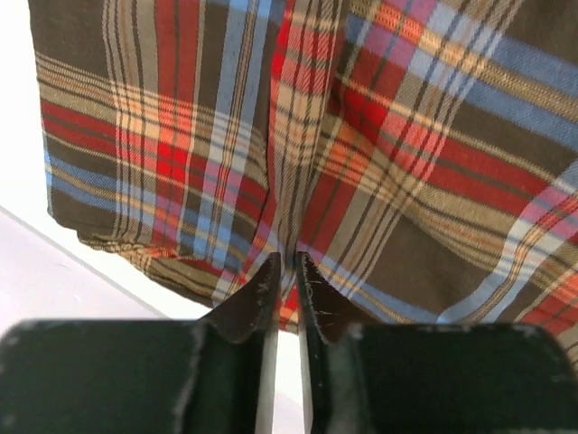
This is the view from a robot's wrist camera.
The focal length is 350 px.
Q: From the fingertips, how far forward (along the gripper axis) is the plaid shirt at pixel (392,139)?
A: Around 2.0 cm.
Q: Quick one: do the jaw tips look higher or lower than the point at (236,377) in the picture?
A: Higher.
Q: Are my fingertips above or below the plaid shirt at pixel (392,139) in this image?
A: Below.
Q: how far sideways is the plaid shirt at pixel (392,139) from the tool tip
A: 3.8 cm right.
